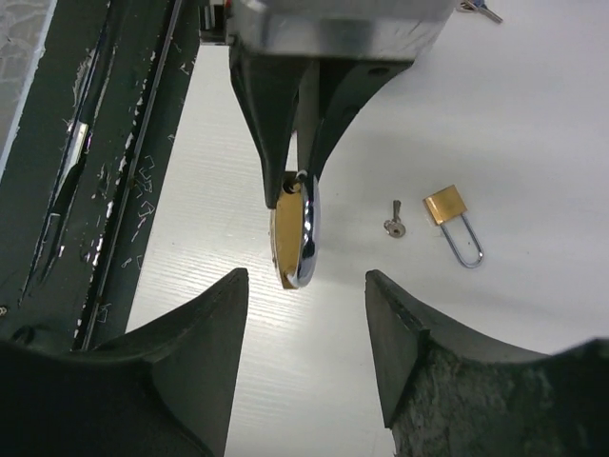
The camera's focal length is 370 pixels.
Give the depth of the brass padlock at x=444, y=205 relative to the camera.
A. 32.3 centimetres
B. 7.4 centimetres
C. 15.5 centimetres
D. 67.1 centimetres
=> A. 32.3 centimetres
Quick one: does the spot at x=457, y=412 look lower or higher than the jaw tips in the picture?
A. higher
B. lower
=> B. lower
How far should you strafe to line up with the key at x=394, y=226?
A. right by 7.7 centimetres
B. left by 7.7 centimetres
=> A. right by 7.7 centimetres
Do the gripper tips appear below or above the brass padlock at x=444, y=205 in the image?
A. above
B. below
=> B. below
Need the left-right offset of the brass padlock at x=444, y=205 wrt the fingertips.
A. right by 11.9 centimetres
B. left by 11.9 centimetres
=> A. right by 11.9 centimetres
